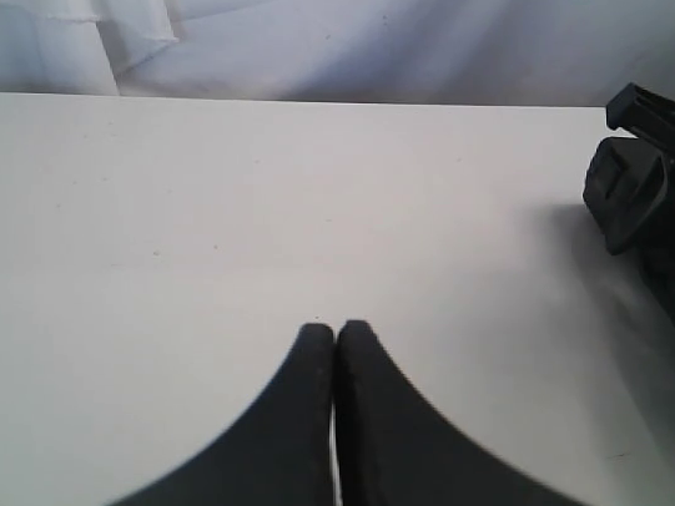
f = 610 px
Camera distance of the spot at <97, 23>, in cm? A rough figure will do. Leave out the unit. 76
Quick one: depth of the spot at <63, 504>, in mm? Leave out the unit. 292
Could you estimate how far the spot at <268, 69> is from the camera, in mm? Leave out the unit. 815
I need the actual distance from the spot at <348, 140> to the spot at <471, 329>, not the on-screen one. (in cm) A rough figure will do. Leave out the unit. 28
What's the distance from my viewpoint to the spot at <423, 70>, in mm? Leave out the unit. 817
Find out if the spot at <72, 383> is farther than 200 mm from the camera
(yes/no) yes
